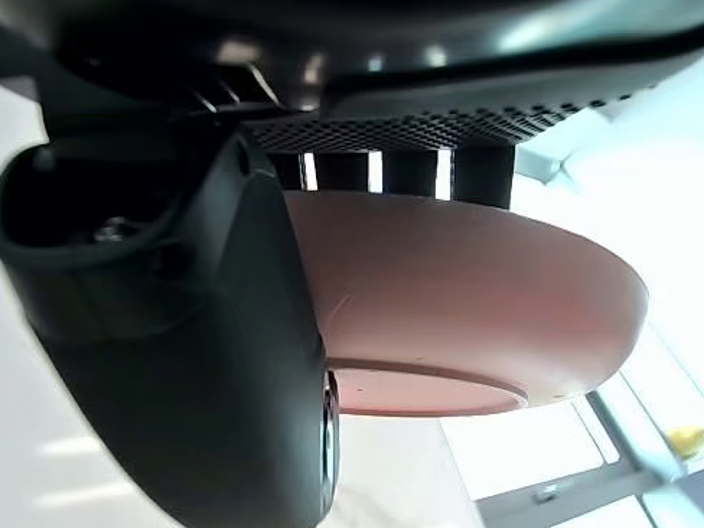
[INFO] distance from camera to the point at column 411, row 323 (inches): 3.2
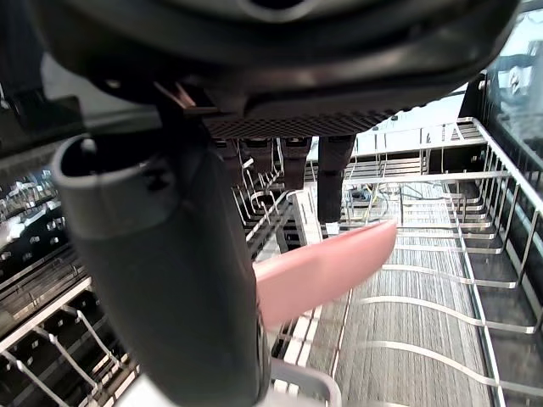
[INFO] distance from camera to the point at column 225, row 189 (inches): 2.4
